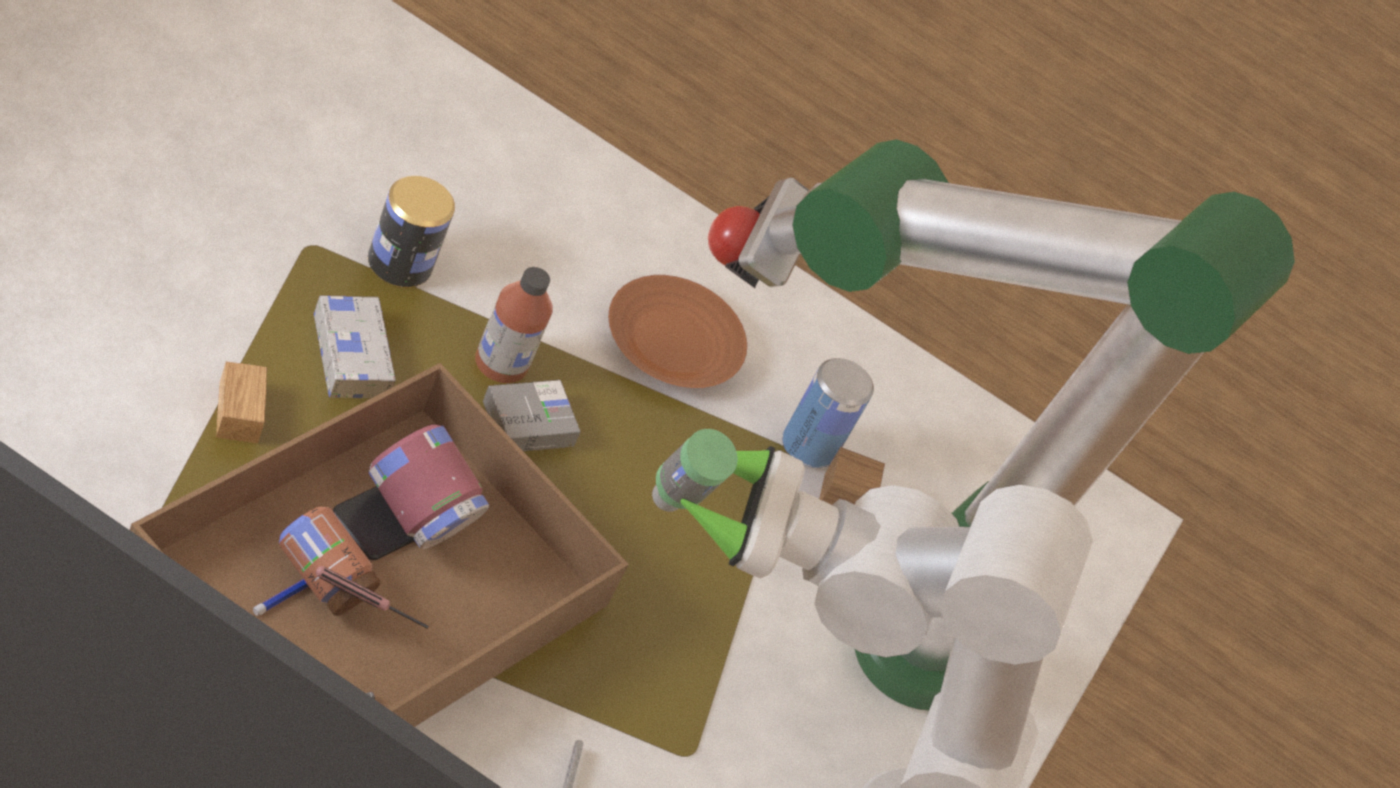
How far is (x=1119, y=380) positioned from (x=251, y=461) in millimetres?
854

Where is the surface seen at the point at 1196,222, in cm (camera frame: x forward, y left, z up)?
(234.7, -43.6, 15.0)

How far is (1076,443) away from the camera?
2.51 meters

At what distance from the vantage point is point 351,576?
102.72 inches

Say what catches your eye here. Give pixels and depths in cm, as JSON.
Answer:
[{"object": "jar", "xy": [328, 551], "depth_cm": 261.0}, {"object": "bottle", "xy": [515, 327], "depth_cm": 284.5}]

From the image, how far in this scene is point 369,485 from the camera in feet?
9.07

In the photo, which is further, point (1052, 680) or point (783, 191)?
point (1052, 680)

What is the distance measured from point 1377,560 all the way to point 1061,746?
0.76m

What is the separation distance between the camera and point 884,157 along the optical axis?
8.196 feet

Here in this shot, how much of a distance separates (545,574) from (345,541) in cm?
23.8

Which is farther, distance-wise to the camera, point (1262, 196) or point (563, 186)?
point (1262, 196)

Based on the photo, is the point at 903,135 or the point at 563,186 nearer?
the point at 563,186

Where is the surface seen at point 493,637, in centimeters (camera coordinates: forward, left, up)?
(269.3, 20.8, -24.5)

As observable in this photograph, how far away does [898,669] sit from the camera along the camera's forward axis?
2.79 meters

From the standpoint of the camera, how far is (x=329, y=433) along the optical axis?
2717 mm

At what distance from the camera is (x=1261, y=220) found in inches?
92.82

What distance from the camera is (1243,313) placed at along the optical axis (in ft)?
7.62

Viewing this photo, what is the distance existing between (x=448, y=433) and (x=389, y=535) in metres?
0.16
